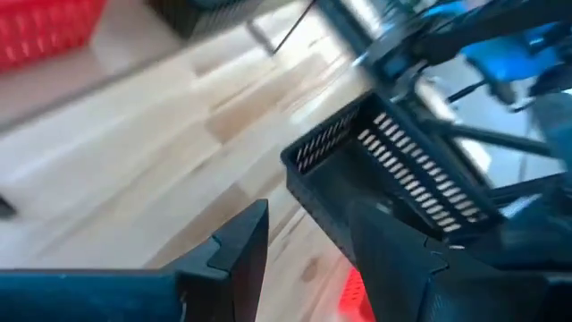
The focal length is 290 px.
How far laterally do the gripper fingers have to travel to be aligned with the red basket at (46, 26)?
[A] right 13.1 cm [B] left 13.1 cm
B
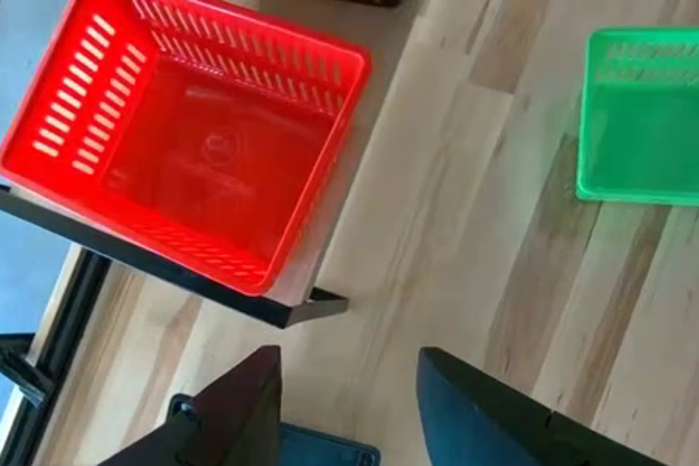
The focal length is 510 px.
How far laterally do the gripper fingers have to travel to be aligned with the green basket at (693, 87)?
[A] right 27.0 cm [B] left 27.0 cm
A
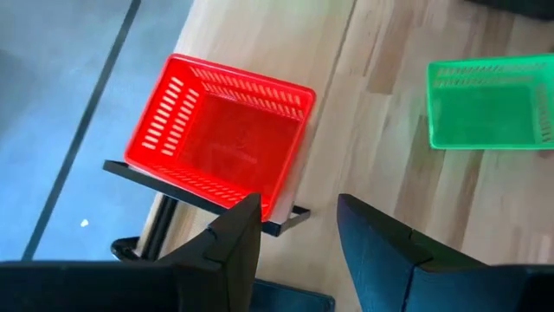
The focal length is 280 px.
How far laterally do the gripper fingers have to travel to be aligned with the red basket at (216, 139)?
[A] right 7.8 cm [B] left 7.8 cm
B
